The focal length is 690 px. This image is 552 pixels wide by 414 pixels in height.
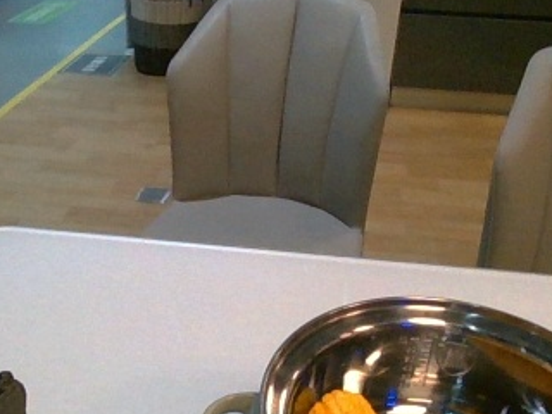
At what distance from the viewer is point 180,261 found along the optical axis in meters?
0.807

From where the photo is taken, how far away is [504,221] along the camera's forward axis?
1.099 meters

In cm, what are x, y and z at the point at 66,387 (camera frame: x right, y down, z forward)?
(-19.0, 16.3, 60.5)

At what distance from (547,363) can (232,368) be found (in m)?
0.292

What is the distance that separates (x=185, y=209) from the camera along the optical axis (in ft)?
4.913

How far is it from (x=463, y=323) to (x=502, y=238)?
2.192 ft

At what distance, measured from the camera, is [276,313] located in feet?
2.378

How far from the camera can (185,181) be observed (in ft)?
4.790

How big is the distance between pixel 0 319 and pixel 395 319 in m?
0.425

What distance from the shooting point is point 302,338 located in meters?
0.453

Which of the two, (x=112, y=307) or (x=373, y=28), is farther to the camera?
(x=373, y=28)

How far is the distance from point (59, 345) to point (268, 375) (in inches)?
12.49

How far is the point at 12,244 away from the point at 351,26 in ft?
2.376

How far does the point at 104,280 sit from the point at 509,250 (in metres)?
0.671

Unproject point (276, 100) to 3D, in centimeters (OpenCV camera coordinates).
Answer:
(0.0, -20.7, 138.2)

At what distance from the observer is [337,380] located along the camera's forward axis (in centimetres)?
46.9

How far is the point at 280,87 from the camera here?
1368 millimetres

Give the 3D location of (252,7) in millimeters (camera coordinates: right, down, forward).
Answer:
(-44, -367, 1304)

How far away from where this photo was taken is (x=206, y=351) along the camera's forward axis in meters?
0.662
